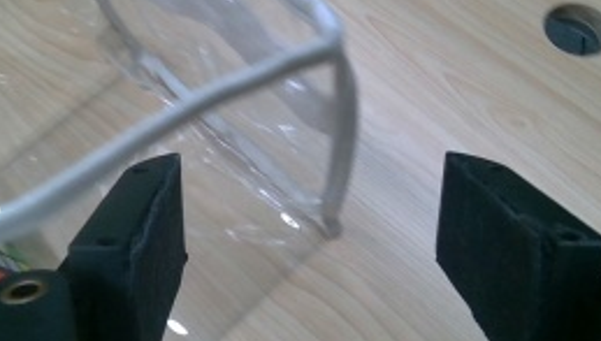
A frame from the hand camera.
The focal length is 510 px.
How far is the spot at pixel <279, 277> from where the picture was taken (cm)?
~31.9 centimetres
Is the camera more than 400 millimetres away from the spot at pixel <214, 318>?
Nope
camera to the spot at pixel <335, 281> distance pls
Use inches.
~12.5 inches
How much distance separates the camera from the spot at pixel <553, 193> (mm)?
~339 millimetres
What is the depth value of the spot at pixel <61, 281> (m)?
~0.065 metres
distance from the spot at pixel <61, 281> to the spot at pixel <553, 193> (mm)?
~337 millimetres
